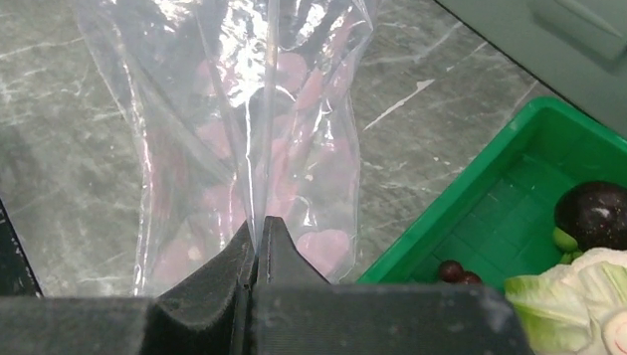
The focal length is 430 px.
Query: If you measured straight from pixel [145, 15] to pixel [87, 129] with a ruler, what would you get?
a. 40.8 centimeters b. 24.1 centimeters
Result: b.
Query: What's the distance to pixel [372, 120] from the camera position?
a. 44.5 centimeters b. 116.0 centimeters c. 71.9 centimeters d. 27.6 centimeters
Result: a.
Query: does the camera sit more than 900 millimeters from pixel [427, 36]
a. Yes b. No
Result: b.
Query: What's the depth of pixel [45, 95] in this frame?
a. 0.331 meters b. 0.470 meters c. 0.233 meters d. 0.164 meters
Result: b.
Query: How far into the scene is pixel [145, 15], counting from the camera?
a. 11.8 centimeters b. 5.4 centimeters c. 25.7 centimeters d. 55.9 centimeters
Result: c.
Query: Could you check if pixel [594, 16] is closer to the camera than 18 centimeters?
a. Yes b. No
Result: b.
